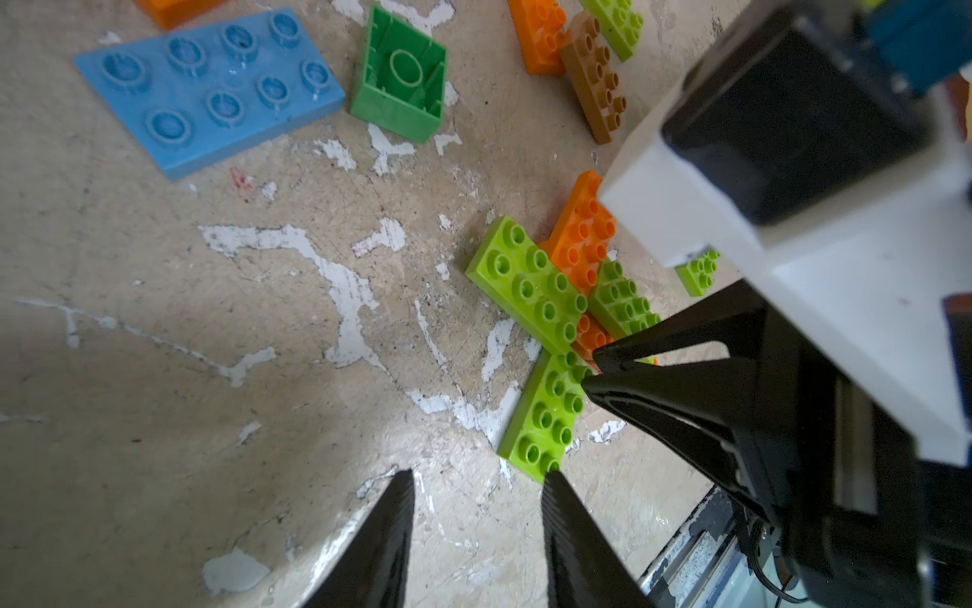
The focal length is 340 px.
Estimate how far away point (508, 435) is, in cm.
16.4
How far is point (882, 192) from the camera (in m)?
0.054
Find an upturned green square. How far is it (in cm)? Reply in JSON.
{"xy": [399, 79], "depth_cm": 12.8}
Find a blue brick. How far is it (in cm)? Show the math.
Pixel: (210, 89)
Edge pixels: (120, 120), (311, 38)
Size in pixels = √((311 - 120)² + (120 - 38)²) = 208 px
Real size ≈ 6.3 cm
Depth = focal length · real size / size in pixels = 340 · 6.3 / 208 = 10.3 cm
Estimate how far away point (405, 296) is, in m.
0.144
